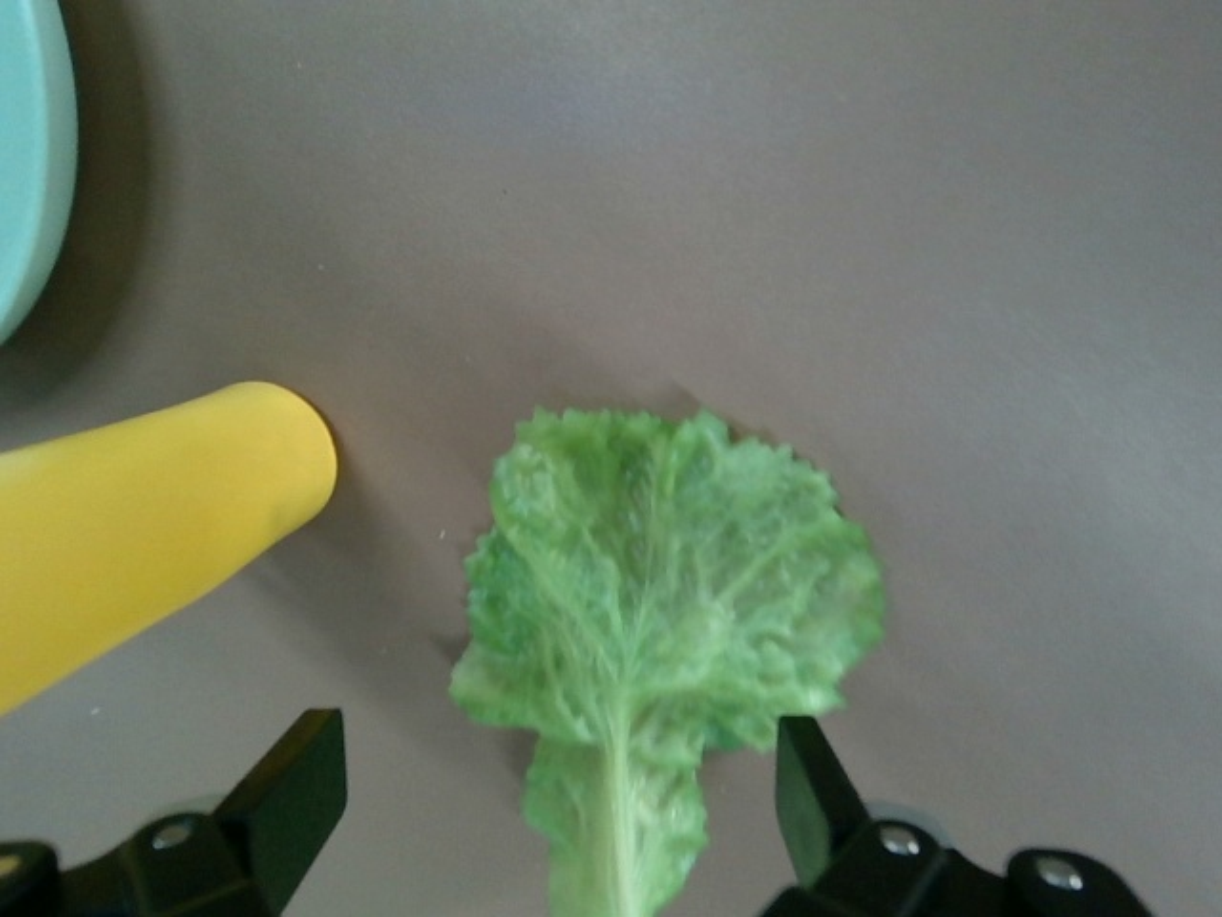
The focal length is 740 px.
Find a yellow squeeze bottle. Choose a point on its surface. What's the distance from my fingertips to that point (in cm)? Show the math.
Where the fingertips would meet: pixel (567, 731), depth ≈ 16.4 cm
Yellow squeeze bottle: pixel (128, 516), depth ≈ 15.6 cm
Ahead = object depth - fingertip depth = 15.6 - 16.4 = -0.8 cm
Right of the fingertips ≈ -9.3 cm
Down from the fingertips ≈ -4.8 cm
Distance = √(ahead² + right² + down²) = √((-0.8)² + (-9.3)² + (-4.8)²) = 10.5 cm
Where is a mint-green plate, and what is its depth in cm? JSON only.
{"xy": [35, 65], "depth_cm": 17.9}
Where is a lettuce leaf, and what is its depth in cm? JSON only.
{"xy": [676, 591], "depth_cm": 19.9}
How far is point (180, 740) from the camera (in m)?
0.27
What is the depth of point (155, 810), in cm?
28.3
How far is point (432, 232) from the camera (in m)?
0.20
